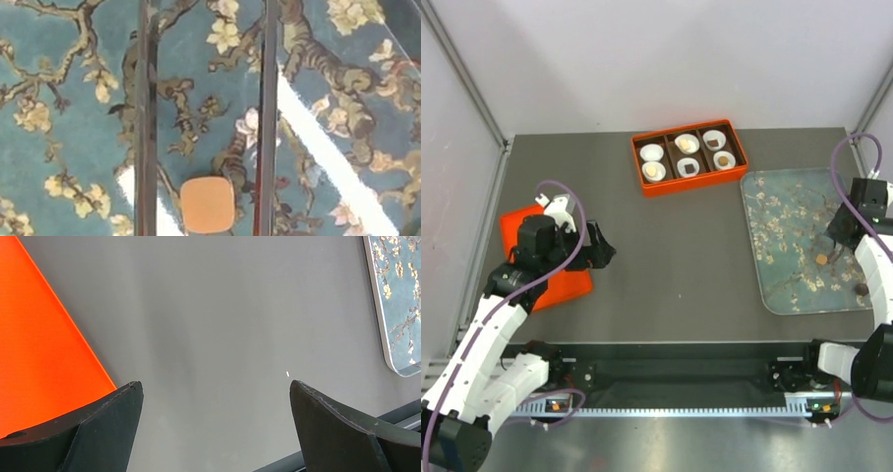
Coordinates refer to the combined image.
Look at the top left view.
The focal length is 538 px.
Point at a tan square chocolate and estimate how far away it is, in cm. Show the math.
Position in the image: (208, 203)
Opposite edges: (207, 176), (207, 233)
Size in pixels = 233 - 176 = 57 px
Real size ≈ 2.8 cm
Depth = focal length · real size / size in pixels = 538 · 2.8 / 57 = 26.4 cm
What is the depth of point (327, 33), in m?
0.254
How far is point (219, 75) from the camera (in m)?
0.258
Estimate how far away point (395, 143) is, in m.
0.263
